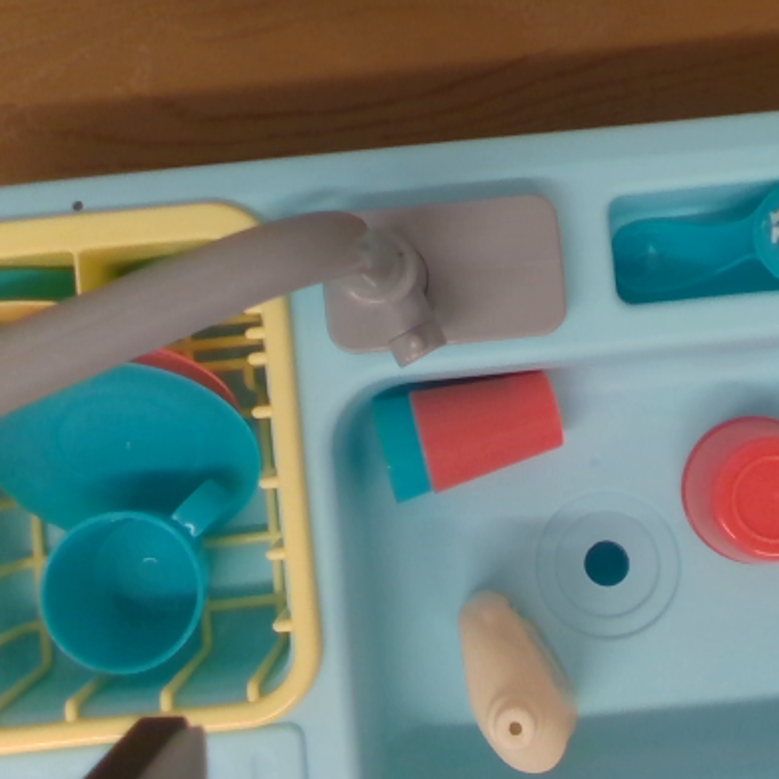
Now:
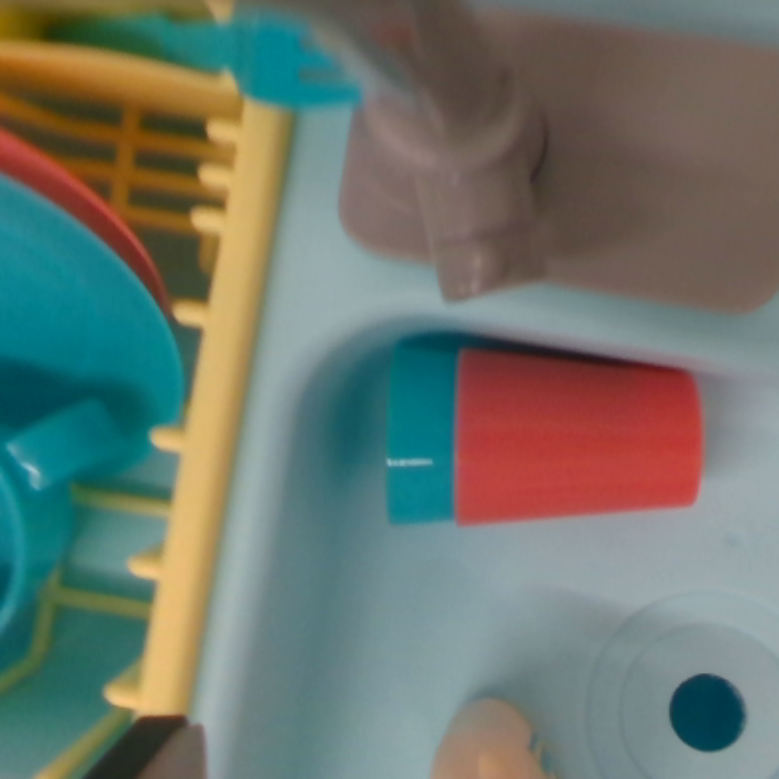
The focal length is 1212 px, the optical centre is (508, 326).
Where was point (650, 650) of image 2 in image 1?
[564, 537]
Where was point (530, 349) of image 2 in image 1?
[448, 382]
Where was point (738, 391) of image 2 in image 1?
[573, 374]
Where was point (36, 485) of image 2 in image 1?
[194, 534]
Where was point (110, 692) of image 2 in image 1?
[277, 626]
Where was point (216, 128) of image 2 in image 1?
[249, 309]
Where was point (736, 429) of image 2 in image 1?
[578, 396]
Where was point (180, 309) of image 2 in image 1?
[255, 410]
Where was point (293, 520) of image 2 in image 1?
[344, 510]
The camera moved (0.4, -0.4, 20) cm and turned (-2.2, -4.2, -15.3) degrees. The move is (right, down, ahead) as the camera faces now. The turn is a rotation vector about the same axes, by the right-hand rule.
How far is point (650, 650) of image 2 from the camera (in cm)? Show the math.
In image 1: (564, 537)
Lens distortion: small
Without the rotation = (564, 537) rotated by (2.2, 4.2, 15.3) degrees = (600, 510)
Parallax in y = 510 - 650 = -140 px
Pixels from centre = 510 - 326 = 184 px
Depth = (focal length × move down - pixels from centre × move ahead) / parallax = (1212 × (-0.4) - 184 × 20) / (-140) = (-484.8 - 3680) / (-140) = -4164.8 / (-140) = 29.7 cm
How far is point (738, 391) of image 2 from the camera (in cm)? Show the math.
In image 1: (573, 374)
Lens distortion: small
Without the rotation = (573, 374) rotated by (2.2, 4.2, 15.3) degrees = (653, 355)
Parallax in x = 653 - 738 = -85 px
Pixels from centre = 653 - 508 = 145 px
Depth = (focal length × move right - pixels from centre × move ahead) / parallax = (1212 × 0.4 - 145 × 20) / (-85) = (484.8 - 2900) / (-85) = -2415.2 / (-85) = 28.4 cm
